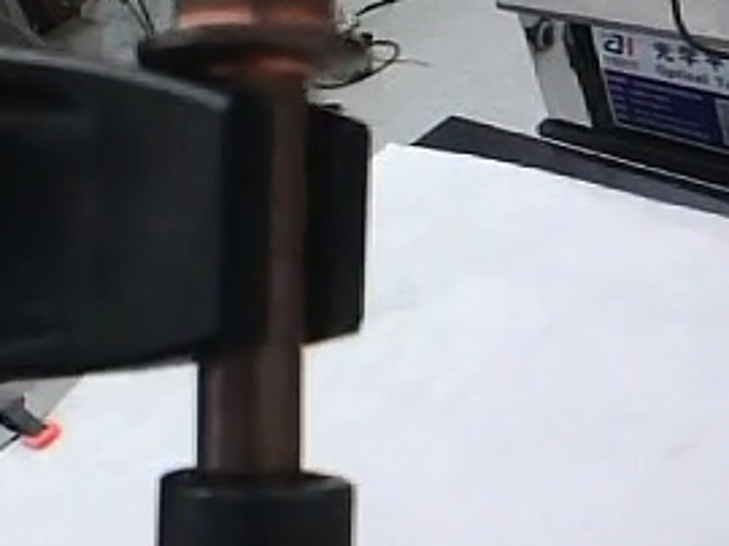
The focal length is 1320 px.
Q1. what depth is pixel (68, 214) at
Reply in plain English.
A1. The distance between the lens and pixel (68, 214) is 10.9cm.

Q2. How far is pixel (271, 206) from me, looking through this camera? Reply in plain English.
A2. From the lens, pixel (271, 206) is about 11.1cm away.

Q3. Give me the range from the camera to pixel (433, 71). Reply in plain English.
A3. The scene depth at pixel (433, 71) is 231.4cm.

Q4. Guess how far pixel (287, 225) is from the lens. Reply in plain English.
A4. The distance from the camera to pixel (287, 225) is 11.2cm.

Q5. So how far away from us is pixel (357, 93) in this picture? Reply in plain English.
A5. The picture puts pixel (357, 93) at a depth of 235.4cm.

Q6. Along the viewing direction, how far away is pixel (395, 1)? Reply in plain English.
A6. The distance from the camera to pixel (395, 1) is 260.3cm.

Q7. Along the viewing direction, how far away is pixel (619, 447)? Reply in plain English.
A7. The camera's distance to pixel (619, 447) comes out to 55.5cm.

